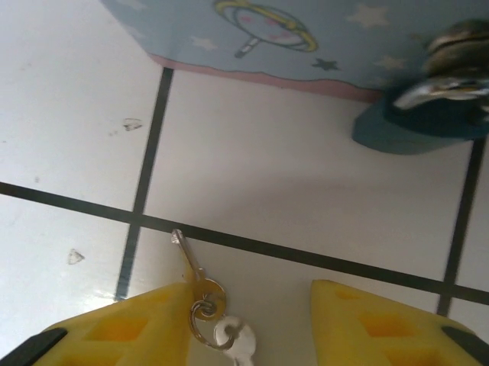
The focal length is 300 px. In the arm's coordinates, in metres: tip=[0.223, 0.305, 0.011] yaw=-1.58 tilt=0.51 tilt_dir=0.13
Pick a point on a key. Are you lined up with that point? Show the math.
Key: at (185, 255)
Going straight down, the gripper lands at: (251, 295)
Error right in the picture ≈ -0.021 m
Error up in the picture ≈ 0.012 m
Picture right, in the arm's axes = (cos(yaw), sin(yaw)) = (cos(-1.58), sin(-1.58)) = (-0.009, -1.000)
Picture up, in the arm's axes = (-sin(yaw), cos(yaw)) = (1.000, -0.009)
Move = error right × picture right + error up × picture up = -0.021 × (-0.009, -1.000) + 0.012 × (1.000, -0.009) = (0.012, 0.021) m
New position = tip + move = (0.223, 0.305) + (0.012, 0.021) = (0.235, 0.326) m
Length of the move = √(0.012² + 0.021²) = 0.024 m
Lined up (within 0.02 m)? 0.024 ≥ 0.02, so no
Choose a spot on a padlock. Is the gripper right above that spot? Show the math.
Padlock: at (428, 114)
Going straight down, the gripper lands at: (251, 295)
Error right in the picture ≈ 0.041 m
Error up in the picture ≈ 0.047 m
Picture right, in the arm's axes = (cos(yaw), sin(yaw)) = (cos(-1.58), sin(-1.58)) = (-0.009, -1.000)
Picture up, in the arm's axes = (-sin(yaw), cos(yaw)) = (1.000, -0.009)
Move = error right × picture right + error up × picture up = 0.041 × (-0.009, -1.000) + 0.047 × (1.000, -0.009) = (0.047, -0.041) m
New position = tip + move = (0.223, 0.305) + (0.047, -0.041) = (0.270, 0.264) m
Length of the move = √(0.047² + (-0.041)²) = 0.062 m
Lined up (within 0.02 m)? 0.062 ≥ 0.02, so no
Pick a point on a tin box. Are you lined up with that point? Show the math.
Tin box: at (306, 31)
Going straight down, the gripper lands at: (251, 295)
Error right in the picture ≈ 0.013 m
Error up in the picture ≈ 0.062 m
Picture right, in the arm's axes = (cos(yaw), sin(yaw)) = (cos(-1.58), sin(-1.58)) = (-0.009, -1.000)
Picture up, in the arm's axes = (-sin(yaw), cos(yaw)) = (1.000, -0.009)
Move = error right × picture right + error up × picture up = 0.013 × (-0.009, -1.000) + 0.062 × (1.000, -0.009) = (0.062, -0.014) m
New position = tip + move = (0.223, 0.305) + (0.062, -0.014) = (0.285, 0.291) m
Length of the move = √(0.062² + (-0.014)²) = 0.064 m
Lined up (within 0.02 m)? 0.064 ≥ 0.02, so no
